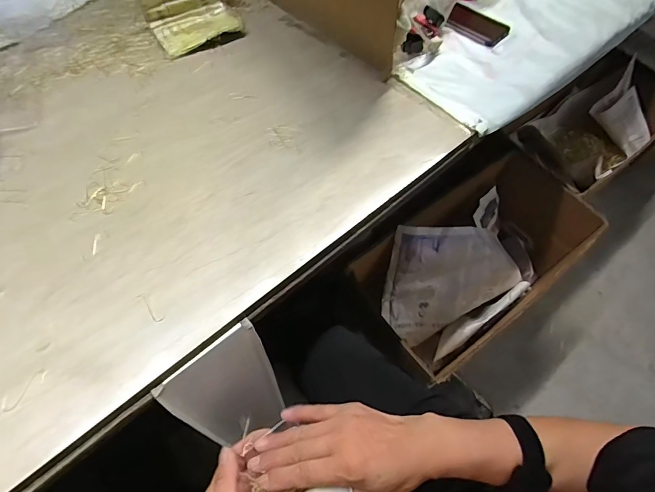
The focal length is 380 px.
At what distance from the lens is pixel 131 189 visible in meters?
0.50

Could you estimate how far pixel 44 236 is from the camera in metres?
0.46

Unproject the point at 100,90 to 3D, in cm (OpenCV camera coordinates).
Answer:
(-35.6, -24.3, 60.2)

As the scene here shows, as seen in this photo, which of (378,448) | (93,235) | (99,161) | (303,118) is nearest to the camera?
(378,448)

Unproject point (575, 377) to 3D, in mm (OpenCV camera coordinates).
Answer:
(776, 412, 1202)

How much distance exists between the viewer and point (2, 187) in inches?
19.59

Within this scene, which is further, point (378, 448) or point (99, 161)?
point (99, 161)

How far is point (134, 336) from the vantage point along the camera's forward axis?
40.6 centimetres

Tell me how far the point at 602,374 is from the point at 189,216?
1.30 m

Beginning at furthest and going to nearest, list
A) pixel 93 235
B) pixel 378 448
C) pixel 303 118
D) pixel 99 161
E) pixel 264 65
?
1. pixel 264 65
2. pixel 303 118
3. pixel 99 161
4. pixel 93 235
5. pixel 378 448

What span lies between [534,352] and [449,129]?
3.312ft

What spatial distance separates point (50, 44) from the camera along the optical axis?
64.7 cm

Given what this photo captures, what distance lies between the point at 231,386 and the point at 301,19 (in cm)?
67.8

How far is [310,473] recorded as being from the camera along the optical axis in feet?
1.04

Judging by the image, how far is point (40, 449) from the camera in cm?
35.1

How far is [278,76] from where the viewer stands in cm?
63.3

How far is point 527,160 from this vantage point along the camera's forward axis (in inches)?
42.68

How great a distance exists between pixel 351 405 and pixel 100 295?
0.981ft

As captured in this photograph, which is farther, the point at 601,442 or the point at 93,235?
the point at 93,235

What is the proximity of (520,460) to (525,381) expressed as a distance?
3.350 feet

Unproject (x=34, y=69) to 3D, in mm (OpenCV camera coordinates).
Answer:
(-470, -284, 617)

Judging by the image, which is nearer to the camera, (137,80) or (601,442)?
(601,442)

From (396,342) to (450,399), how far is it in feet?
1.45
